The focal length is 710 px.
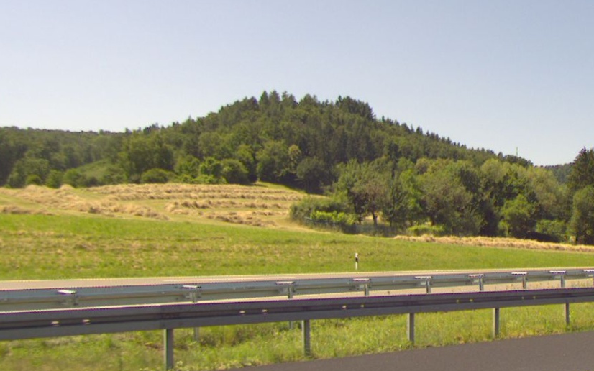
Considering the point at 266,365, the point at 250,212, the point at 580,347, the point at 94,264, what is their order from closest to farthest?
the point at 266,365 < the point at 580,347 < the point at 94,264 < the point at 250,212

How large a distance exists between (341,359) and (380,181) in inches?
2335

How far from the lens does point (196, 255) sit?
3783cm

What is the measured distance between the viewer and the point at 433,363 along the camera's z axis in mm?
9054

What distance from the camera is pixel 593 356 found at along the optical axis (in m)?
9.38

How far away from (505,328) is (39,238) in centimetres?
2756

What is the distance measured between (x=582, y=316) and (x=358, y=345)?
22.1 ft

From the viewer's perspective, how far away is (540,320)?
45.9 ft

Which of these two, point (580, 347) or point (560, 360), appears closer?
point (560, 360)

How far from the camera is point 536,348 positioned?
10.2 metres

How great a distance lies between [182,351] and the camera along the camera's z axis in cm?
1134

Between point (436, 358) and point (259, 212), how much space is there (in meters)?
57.8

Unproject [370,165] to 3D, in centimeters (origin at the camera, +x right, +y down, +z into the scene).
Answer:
(768, -199, 7360)

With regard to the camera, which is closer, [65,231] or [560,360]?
[560,360]

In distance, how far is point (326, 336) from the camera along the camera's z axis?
41.7ft

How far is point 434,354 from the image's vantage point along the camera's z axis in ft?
32.1

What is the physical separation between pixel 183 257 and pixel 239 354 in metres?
27.1

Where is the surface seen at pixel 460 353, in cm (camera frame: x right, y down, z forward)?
(234, 232, 992)

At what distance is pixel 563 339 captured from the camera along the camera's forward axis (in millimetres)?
11216

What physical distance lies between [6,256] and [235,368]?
26826 mm

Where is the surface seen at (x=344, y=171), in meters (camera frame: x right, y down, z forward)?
(4.93, -1.37, 72.64)

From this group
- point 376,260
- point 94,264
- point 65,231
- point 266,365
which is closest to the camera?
point 266,365

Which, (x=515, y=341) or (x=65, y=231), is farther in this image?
(x=65, y=231)
